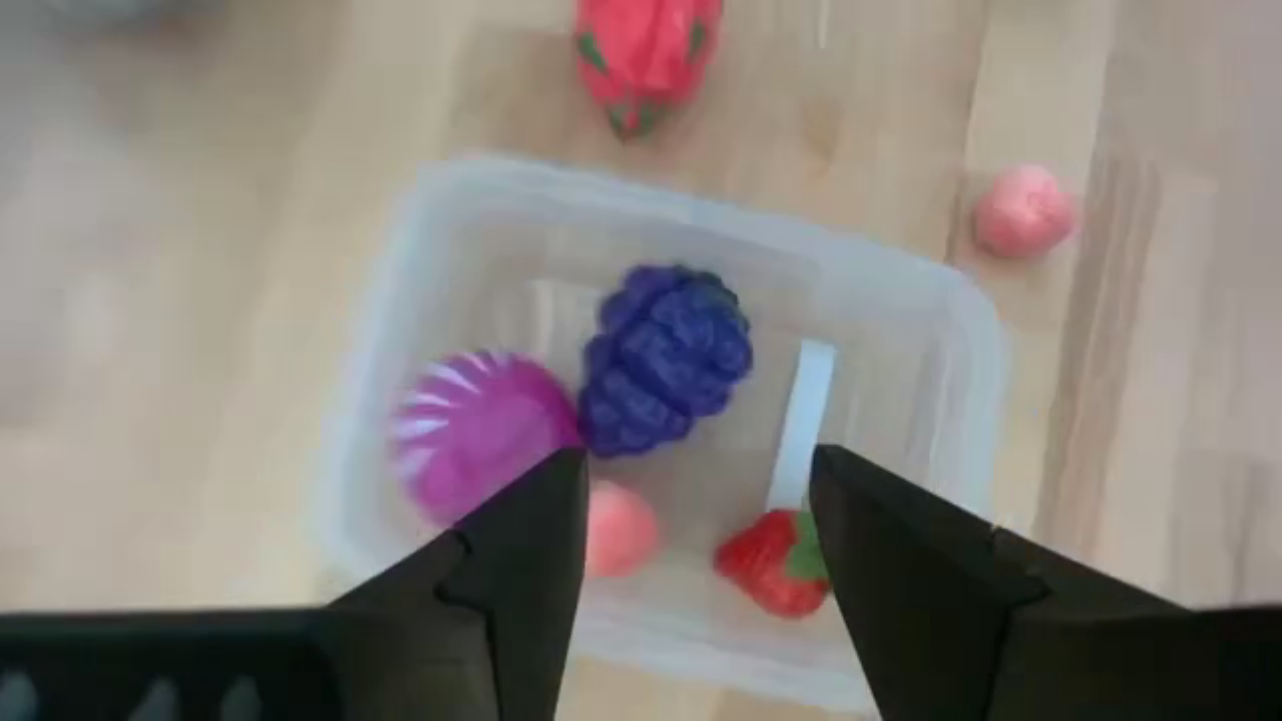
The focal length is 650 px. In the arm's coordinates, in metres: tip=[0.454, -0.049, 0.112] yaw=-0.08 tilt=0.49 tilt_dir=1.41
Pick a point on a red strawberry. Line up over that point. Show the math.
Red strawberry: at (776, 565)
Spot straight below the gripper: (662, 470)
Gap right in the picture: about 0.031 m
Gap up in the picture: about -0.027 m
Picture right, in the arm's axes = (cos(yaw), sin(yaw)) = (cos(-0.08), sin(-0.08)) = (0.997, -0.080)
Picture up, in the arm's axes = (-sin(yaw), cos(yaw)) = (0.080, 0.997)
Move = gap right * picture right + gap up * picture up = 0.031 * (0.997, -0.080) + (-0.027) * (0.080, 0.997) = (0.029, -0.029) m
Target = tip + move = (0.454, -0.049) + (0.029, -0.029) = (0.483, -0.078) m
Length of the move = sqrt(0.029^2 + (-0.029)^2) = 0.041 m
Lined up before moving (within 0.02 m)? 0.041 >= 0.02, so no
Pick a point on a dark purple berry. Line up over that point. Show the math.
Dark purple berry: at (668, 359)
Spot straight below the gripper: (662, 470)
Gap right in the picture: about 0.000 m
Gap up in the picture: about 0.031 m
Picture right, in the arm's axes = (cos(yaw), sin(yaw)) = (cos(-0.08), sin(-0.08)) = (0.997, -0.080)
Picture up, in the arm's axes = (-sin(yaw), cos(yaw)) = (0.080, 0.997)
Move = gap right * picture right + gap up * picture up = 0.000 * (0.997, -0.080) + 0.031 * (0.080, 0.997) = (0.002, 0.031) m
Target = tip + move = (0.454, -0.049) + (0.002, 0.031) = (0.456, -0.018) m
Length of the move = sqrt(0.002^2 + 0.031^2) = 0.031 m
Lined up before moving (within 0.02 m)? 0.031 >= 0.02, so no
